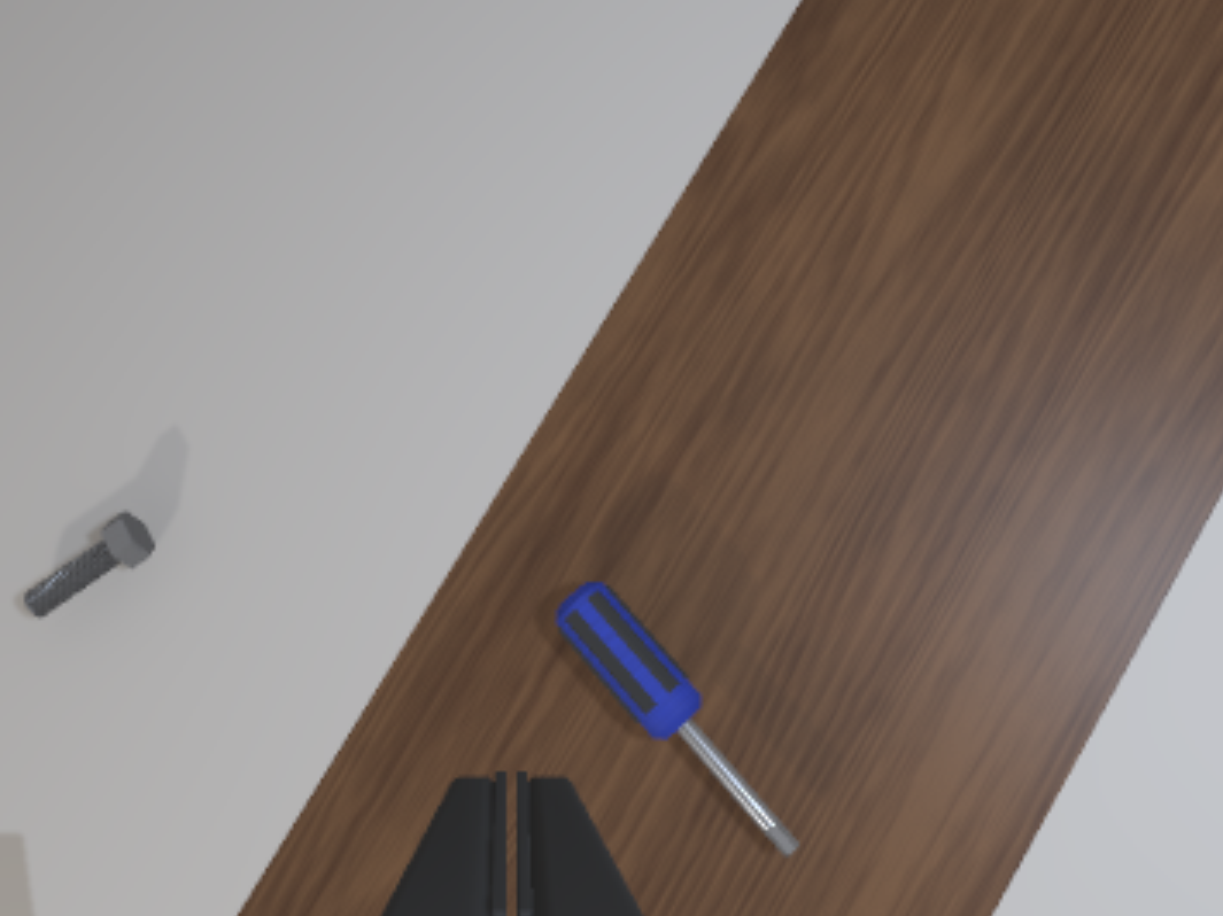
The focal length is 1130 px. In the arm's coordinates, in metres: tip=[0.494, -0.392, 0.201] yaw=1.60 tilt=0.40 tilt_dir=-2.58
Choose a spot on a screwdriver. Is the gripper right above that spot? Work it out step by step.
Screwdriver: pixel (652, 687)
Where the gripper would land: (671, 683)
Offset right in the image ≈ -0.006 m
Offset up in the image ≈ -0.001 m
Image right, in the arm's axes = (cos(yaw), sin(yaw)) = (cos(1.60), sin(1.60)) = (-0.029, 1.000)
Image up, in the arm's axes = (-sin(yaw), cos(yaw)) = (-1.000, -0.029)
Move = offset right × image right + offset up × image up = -0.006 × (-0.029, 1.000) + (-0.001) × (-1.000, -0.029) = (0.001, -0.006) m
Target = tip + move = (0.494, -0.392) + (0.001, -0.006) = (0.495, -0.398) m
Distance to move = √(0.001² + (-0.006)²) = 0.006 m
Lined up (within 0.02 m)? 0.006 < 0.02, so yes
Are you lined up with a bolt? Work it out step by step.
Bolt: pixel (94, 563)
Where the gripper would land: (671, 683)
Offset right in the image ≈ -0.217 m
Offset up in the image ≈ 0.042 m
Image right, in the arm's axes = (cos(yaw), sin(yaw)) = (cos(1.60), sin(1.60)) = (-0.029, 1.000)
Image up, in the arm's axes = (-sin(yaw), cos(yaw)) = (-1.000, -0.029)
Move = offset right × image right + offset up × image up = -0.217 × (-0.029, 1.000) + 0.042 × (-1.000, -0.029) = (-0.036, -0.218) m
Target = tip + move = (0.494, -0.392) + (-0.036, -0.218) = (0.458, -0.610) m
Distance to move = √((-0.036)² + (-0.218)²) = 0.221 m
Lined up (within 0.02 m)? 0.221 ≥ 0.02, so no
